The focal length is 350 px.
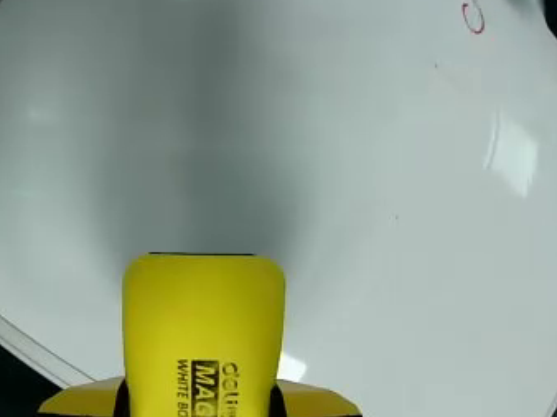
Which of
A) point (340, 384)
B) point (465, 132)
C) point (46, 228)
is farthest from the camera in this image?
point (465, 132)

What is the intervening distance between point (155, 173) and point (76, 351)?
107mm

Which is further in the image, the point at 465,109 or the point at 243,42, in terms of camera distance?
the point at 465,109

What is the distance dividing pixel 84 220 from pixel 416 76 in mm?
210

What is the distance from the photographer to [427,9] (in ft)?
0.665

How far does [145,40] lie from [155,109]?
0.045 metres

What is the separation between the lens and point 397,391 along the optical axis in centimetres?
18.3

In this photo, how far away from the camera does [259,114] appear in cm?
17.7

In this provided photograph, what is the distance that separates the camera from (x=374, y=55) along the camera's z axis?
0.191 metres

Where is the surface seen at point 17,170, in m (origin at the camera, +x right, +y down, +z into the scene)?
(-0.143, -0.024, 0.153)

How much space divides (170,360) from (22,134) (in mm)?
160

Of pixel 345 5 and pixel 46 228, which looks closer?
pixel 46 228

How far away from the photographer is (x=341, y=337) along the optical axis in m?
0.178

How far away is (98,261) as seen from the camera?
0.159 meters

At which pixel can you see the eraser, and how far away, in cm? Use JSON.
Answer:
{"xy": [200, 383], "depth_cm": 8.3}

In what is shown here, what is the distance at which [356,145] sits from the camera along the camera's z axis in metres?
0.185

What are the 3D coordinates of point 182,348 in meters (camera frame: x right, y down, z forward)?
(-0.024, 0.037, 0.084)

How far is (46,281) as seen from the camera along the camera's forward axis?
0.153m
